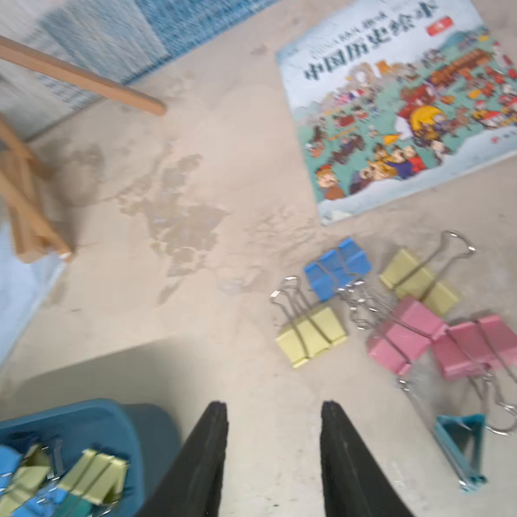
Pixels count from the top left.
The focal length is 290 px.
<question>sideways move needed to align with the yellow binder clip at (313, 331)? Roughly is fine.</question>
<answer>32 mm to the right</answer>
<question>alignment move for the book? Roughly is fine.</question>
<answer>132 mm to the right, 84 mm up</answer>
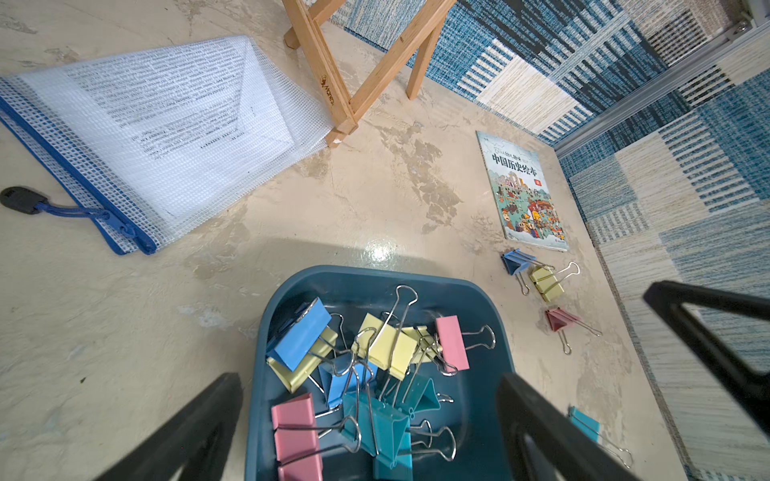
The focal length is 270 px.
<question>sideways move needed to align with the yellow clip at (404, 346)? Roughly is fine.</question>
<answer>28 mm to the right</answer>
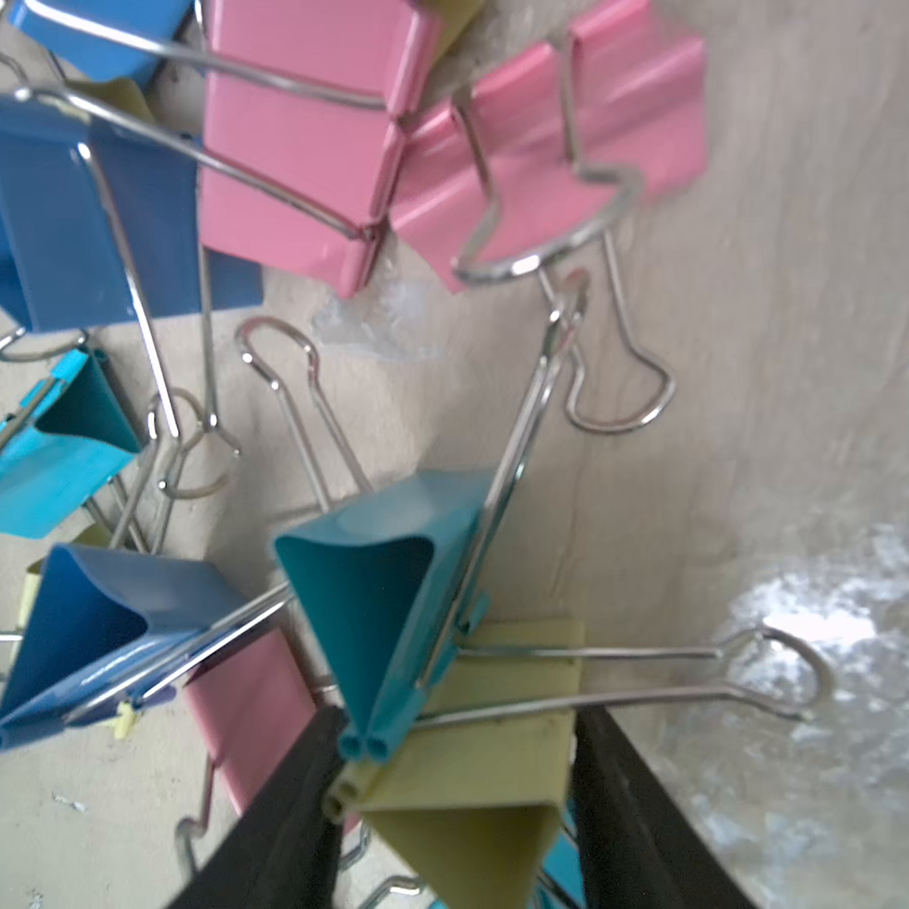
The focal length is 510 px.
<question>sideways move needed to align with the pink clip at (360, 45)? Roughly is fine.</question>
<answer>18 mm to the left</answer>
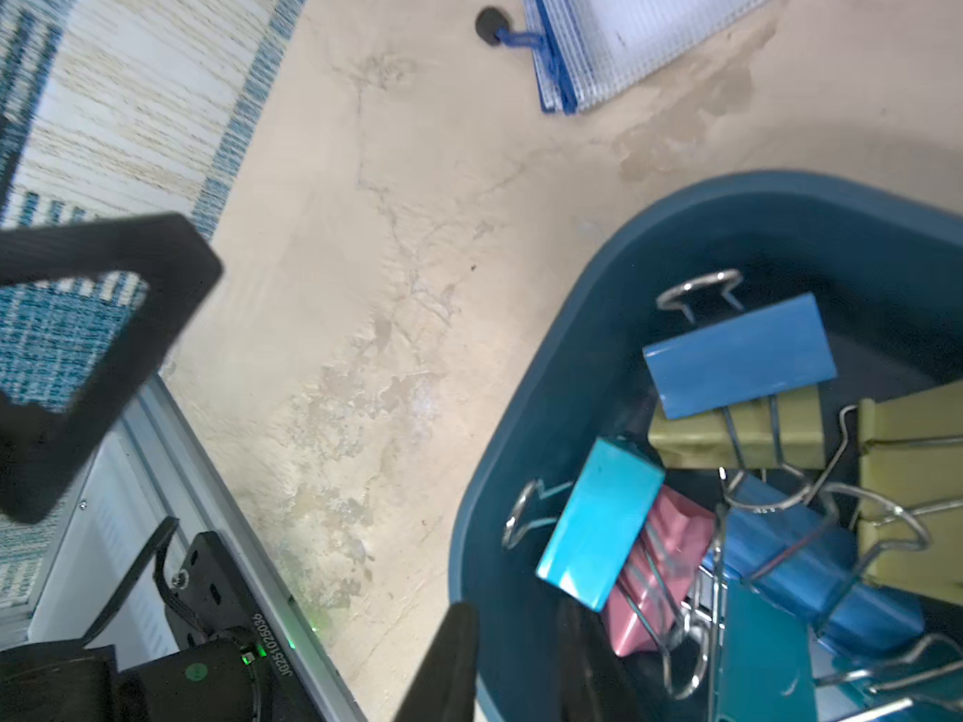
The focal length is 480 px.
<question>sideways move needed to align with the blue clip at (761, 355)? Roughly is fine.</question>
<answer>73 mm to the right</answer>
